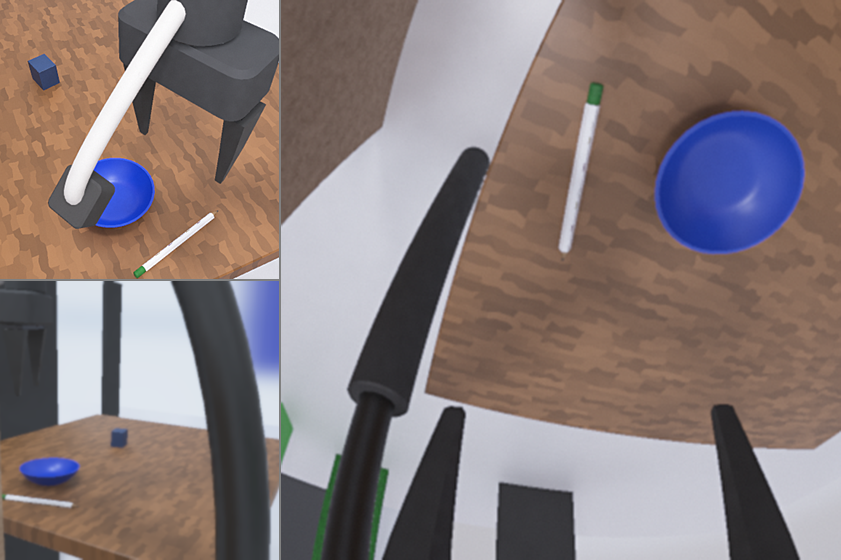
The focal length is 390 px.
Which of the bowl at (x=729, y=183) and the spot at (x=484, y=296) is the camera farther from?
The spot at (x=484, y=296).

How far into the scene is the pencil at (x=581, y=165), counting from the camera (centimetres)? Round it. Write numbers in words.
Twenty-seven centimetres.

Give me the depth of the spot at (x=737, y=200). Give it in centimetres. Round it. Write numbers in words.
Twenty-nine centimetres.

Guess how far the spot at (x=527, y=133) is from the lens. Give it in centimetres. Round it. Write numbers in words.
Twenty-six centimetres.

